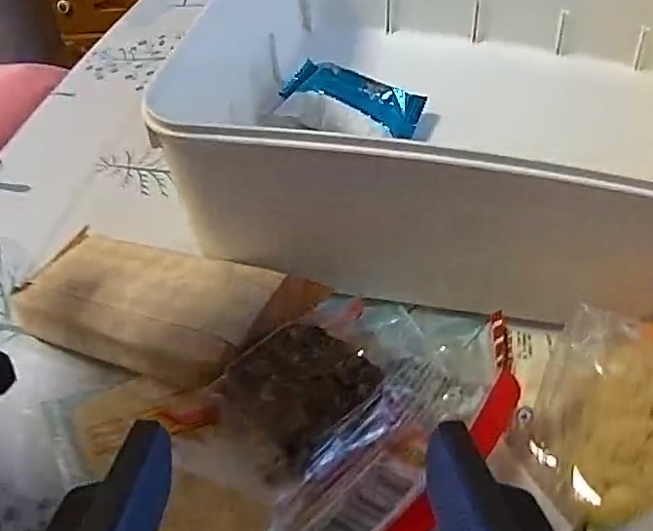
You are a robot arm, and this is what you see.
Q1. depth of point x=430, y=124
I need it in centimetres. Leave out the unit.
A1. 32.1

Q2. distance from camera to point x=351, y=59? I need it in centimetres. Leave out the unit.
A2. 36.6

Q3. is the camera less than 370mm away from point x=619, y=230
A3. yes

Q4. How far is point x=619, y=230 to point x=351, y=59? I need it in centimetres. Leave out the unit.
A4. 23.4

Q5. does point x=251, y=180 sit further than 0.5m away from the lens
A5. no

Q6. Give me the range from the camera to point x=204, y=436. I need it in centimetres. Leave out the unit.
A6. 16.8

